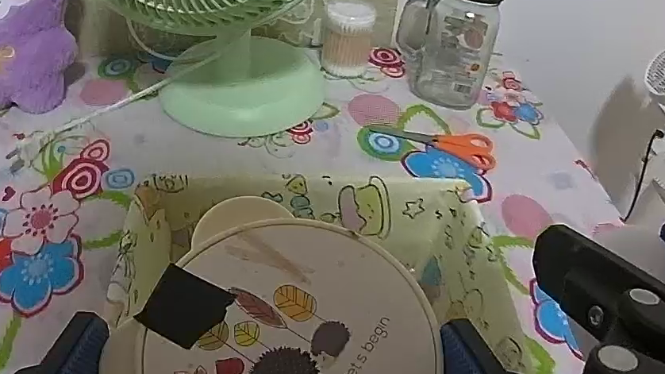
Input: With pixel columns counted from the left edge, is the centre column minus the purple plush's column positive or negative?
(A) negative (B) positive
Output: (B) positive
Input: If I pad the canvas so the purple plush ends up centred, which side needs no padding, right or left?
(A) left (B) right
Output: (B) right
